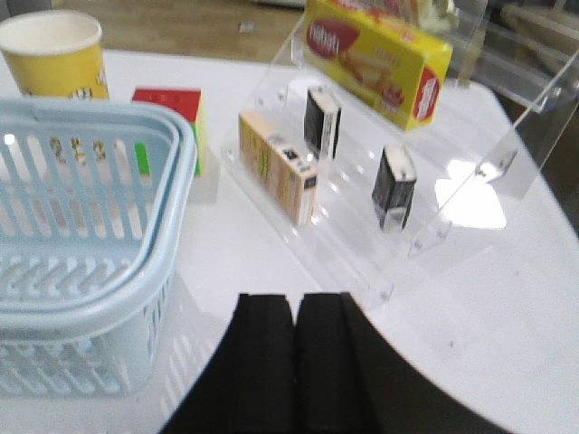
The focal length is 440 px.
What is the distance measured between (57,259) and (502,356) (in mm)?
474

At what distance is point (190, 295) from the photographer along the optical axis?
1.554 feet

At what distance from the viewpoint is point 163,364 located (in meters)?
0.42

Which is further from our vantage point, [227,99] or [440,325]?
[227,99]

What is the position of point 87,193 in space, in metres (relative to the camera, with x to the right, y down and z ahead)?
(-0.198, -0.013, 0.446)

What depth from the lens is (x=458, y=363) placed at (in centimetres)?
44.0

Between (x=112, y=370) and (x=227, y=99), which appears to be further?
(x=227, y=99)

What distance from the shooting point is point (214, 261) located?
508 millimetres

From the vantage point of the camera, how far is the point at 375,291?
1.610 feet

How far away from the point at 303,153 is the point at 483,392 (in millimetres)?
311

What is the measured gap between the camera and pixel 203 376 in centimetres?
8.1

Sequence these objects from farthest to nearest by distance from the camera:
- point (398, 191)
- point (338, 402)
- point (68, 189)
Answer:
point (68, 189) → point (398, 191) → point (338, 402)

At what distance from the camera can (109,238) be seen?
48.6cm

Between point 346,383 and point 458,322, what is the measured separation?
17.21 inches

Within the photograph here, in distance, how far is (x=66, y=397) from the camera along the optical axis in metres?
0.38

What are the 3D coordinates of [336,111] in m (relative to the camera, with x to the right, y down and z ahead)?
(0.055, -0.105, 0.493)

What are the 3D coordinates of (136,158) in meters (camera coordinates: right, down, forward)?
(-0.141, -0.045, 0.417)

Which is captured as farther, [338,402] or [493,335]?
[493,335]

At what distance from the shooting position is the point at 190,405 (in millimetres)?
72

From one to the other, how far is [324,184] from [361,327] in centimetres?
52.7

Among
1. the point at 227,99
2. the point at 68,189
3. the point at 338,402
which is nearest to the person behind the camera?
the point at 338,402

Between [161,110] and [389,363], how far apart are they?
0.35m

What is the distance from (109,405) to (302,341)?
358 millimetres
